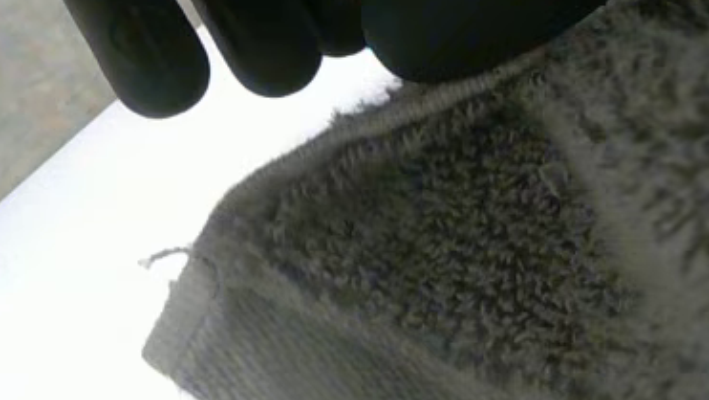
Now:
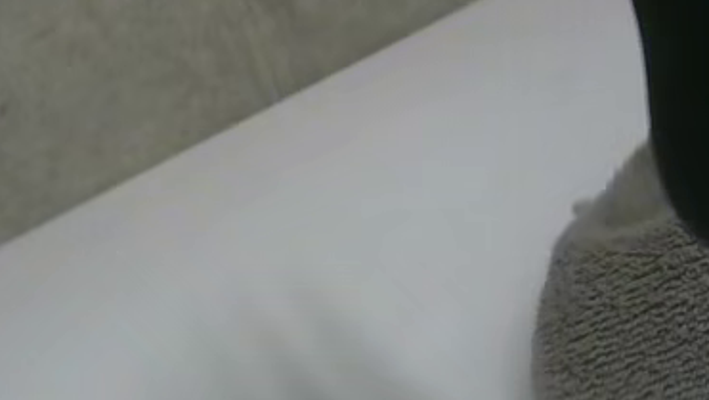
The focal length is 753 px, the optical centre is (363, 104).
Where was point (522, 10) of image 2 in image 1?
out of view
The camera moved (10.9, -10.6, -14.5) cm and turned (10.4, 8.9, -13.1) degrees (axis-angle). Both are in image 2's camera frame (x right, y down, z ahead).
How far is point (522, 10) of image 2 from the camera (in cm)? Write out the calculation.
In image 1: out of view, so can't triangulate
Depth by eye ~ 71.7 cm
